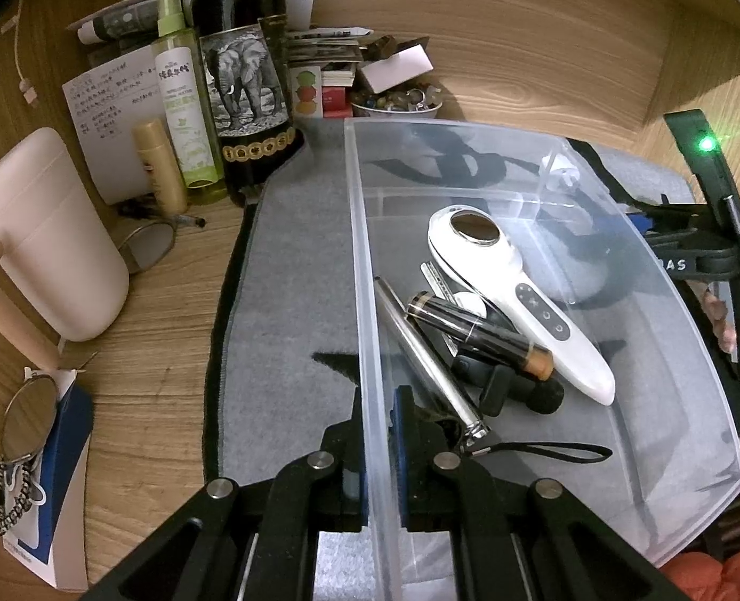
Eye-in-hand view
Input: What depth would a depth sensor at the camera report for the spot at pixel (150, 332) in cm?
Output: 19.4 cm.
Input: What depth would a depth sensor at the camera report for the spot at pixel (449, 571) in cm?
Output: 10.6 cm.
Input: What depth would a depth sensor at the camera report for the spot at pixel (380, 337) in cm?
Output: 18.3 cm.
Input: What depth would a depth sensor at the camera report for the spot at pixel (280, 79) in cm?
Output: 19.6 cm.
